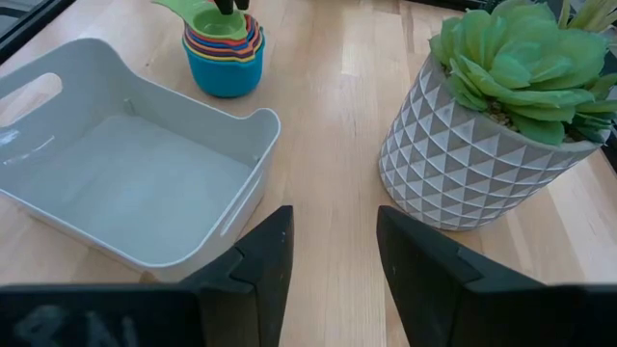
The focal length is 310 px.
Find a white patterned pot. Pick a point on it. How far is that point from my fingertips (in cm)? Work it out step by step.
Where the fingertips would meet: at (338, 225), depth: about 10.9 cm
White patterned pot: at (464, 168), depth: about 21.9 cm
Ahead = object depth - fingertip depth = 21.9 - 10.9 = 11.0 cm
Right of the fingertips: about 9.9 cm
Down from the fingertips: about -2.2 cm
Straight-line distance = sqrt(ahead^2 + right^2 + down^2) = sqrt(11.0^2 + 9.9^2 + (-2.2)^2) = 15.0 cm
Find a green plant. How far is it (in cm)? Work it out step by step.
Position in the image: (522, 64)
Edge pixels: (442, 24), (594, 99)
Span in the image = sqrt((594 - 442)^2 + (99 - 24)^2) = 169 px
Actual span: about 9.8 cm
Distance from the camera = focal length * actual span / span in the image = 310 * 9.8 / 169 = 18.0 cm
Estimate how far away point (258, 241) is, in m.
0.077
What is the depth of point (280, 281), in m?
0.081
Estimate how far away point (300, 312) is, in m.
0.220
